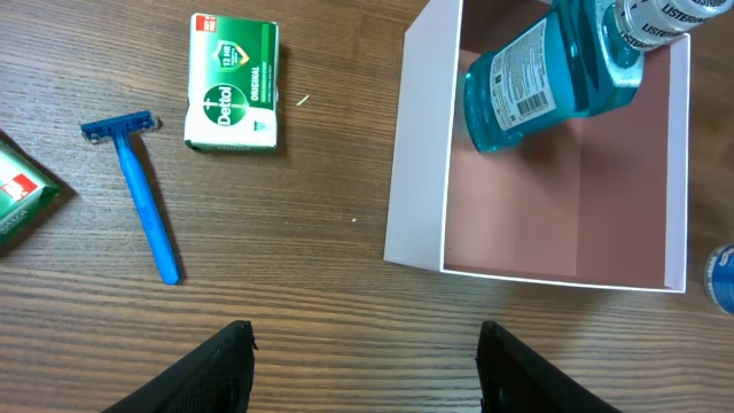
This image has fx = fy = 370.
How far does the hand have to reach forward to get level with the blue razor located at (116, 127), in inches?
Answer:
6.3 inches
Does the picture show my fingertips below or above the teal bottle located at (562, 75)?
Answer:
below
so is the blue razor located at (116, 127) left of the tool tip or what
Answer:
yes
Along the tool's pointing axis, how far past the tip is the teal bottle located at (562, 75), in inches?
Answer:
6.4 inches
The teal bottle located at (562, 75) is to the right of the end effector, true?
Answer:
yes
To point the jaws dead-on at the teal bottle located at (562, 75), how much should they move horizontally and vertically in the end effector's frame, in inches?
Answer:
4.6 inches right, then 1.8 inches up
